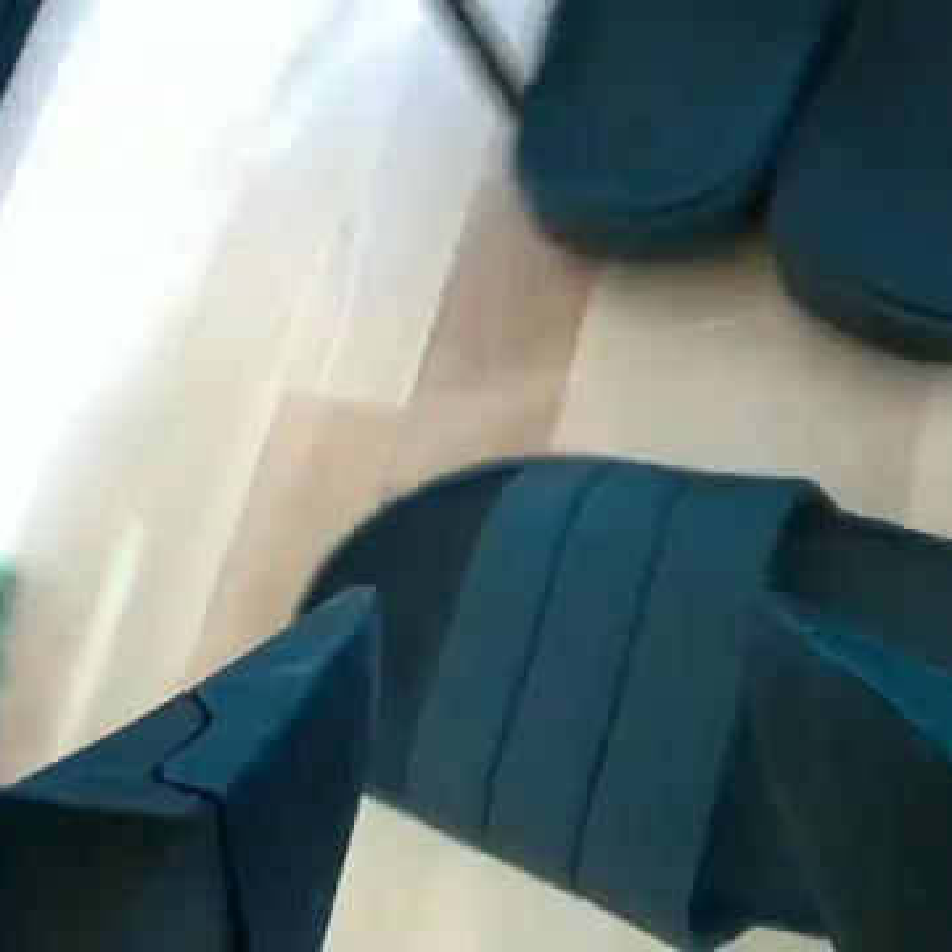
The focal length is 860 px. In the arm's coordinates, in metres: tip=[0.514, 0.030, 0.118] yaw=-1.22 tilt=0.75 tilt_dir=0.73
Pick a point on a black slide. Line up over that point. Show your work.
Black slide: pixel (678, 723)
Spot straight below the gripper: (656, 688)
Gap right in the image ≈ 0.004 m
Gap up in the image ≈ -0.007 m
Image right, in the arm's axes = (cos(yaw), sin(yaw)) = (cos(-1.22), sin(-1.22)) = (0.344, -0.939)
Image up, in the arm's axes = (-sin(yaw), cos(yaw)) = (0.939, 0.344)
Move = gap right · image right + gap up · image up = 0.004 · (0.344, -0.939) + (-0.007) · (0.939, 0.344) = (-0.005, -0.006) m
Goal = tip + move = (0.514, 0.030) + (-0.005, -0.006) = (0.509, 0.024) m
Length of the move = √((-0.005)² + (-0.006)²) = 0.008 m
Lined up before moving (within 0.02 m)? 0.008 < 0.02, so yes
